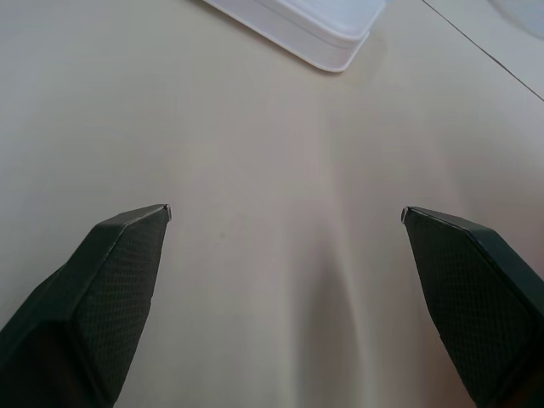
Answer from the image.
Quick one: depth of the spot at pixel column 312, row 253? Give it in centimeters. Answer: Estimated at 12.7 cm.
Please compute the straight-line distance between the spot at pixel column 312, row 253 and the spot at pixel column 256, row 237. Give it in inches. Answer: 0.9 in
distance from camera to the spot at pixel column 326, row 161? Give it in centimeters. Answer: Close to 15.6 cm.
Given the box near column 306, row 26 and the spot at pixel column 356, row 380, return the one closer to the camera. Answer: The spot at pixel column 356, row 380 sits closer.
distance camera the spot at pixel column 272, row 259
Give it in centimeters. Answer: Roughly 12.2 cm from the viewpoint.
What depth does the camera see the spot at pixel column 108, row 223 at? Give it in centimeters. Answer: About 7.2 cm.
